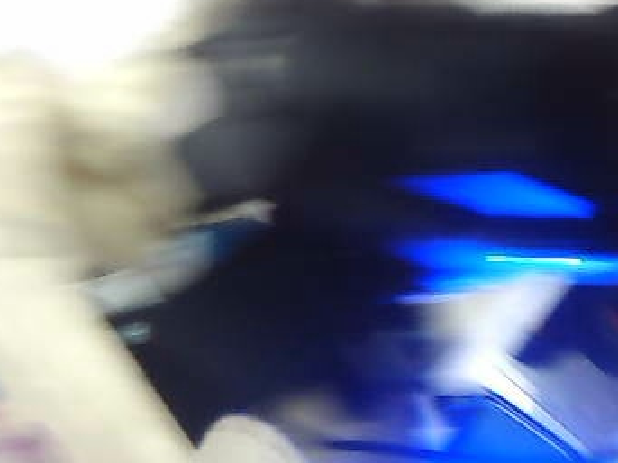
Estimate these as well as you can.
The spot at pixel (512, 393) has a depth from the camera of 41 centimetres.
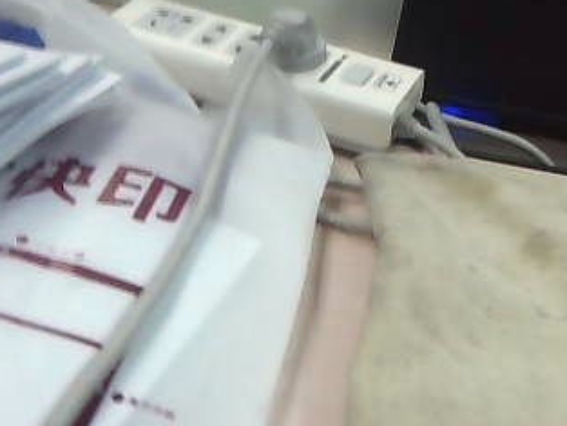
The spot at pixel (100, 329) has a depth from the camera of 29 centimetres.
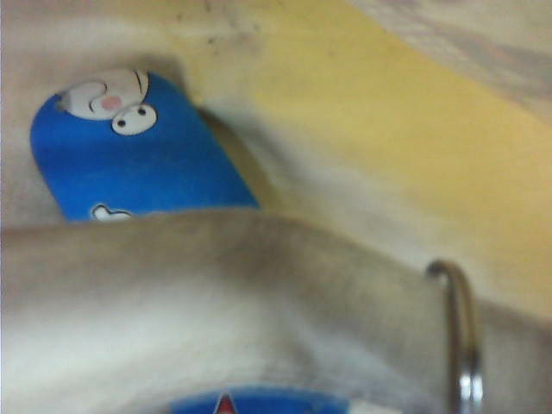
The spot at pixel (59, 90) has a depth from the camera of 18 centimetres.
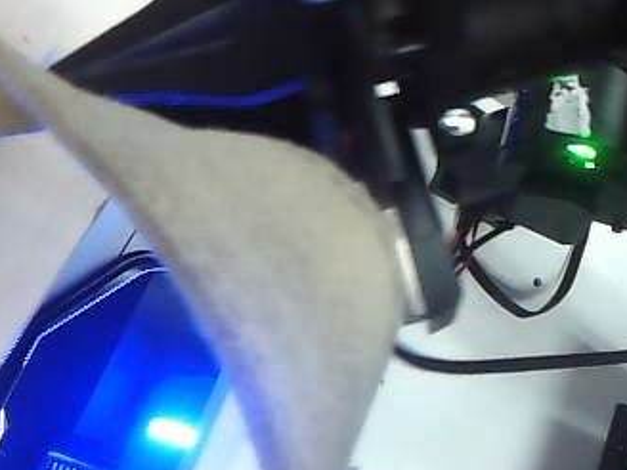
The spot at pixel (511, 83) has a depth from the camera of 23 centimetres.
